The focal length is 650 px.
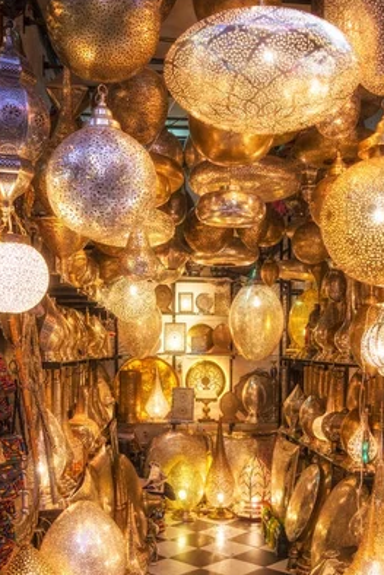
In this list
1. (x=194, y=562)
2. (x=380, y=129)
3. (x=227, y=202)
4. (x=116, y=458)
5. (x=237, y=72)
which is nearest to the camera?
(x=237, y=72)

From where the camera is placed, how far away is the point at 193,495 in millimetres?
5554

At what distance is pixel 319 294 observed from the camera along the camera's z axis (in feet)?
13.1

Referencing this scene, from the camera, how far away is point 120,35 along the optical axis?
1.40m

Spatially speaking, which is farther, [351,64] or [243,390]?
[243,390]

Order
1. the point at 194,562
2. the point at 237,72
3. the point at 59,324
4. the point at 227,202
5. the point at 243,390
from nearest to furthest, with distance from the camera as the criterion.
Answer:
the point at 237,72
the point at 227,202
the point at 59,324
the point at 194,562
the point at 243,390

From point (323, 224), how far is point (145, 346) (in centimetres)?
205

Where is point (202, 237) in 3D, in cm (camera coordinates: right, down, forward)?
(5, -22, 285)

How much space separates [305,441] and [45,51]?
266cm

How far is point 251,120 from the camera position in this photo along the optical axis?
1100 mm

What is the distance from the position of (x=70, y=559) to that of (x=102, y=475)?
1.42 metres

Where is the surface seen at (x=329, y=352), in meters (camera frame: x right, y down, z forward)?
(0.80, 0.38, 3.73)

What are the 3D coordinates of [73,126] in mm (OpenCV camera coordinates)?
(-328, -447, 1880)

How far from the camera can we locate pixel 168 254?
3523mm

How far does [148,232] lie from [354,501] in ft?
6.22

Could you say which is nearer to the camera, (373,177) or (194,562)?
(373,177)

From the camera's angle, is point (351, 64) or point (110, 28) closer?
point (351, 64)

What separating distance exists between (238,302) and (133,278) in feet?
2.22

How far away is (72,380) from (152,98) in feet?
6.62

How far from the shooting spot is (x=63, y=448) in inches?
89.9

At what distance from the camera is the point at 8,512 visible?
5.45 ft

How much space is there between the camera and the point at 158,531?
16.3 ft

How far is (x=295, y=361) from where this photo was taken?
184 inches
